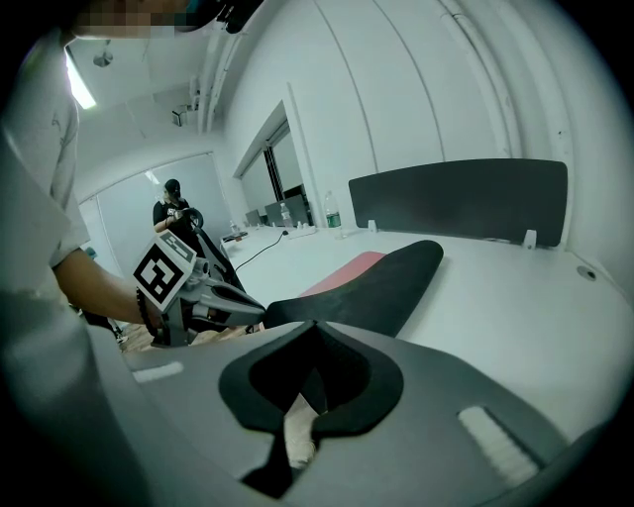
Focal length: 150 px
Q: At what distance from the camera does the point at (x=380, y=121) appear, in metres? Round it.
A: ~0.51 m
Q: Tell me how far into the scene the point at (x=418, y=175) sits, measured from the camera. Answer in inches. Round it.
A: ~16 in
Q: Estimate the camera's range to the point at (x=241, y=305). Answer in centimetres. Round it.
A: ~20 cm
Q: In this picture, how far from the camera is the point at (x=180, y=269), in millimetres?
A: ~134 mm
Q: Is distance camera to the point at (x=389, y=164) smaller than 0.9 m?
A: yes
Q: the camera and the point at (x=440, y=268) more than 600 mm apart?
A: no
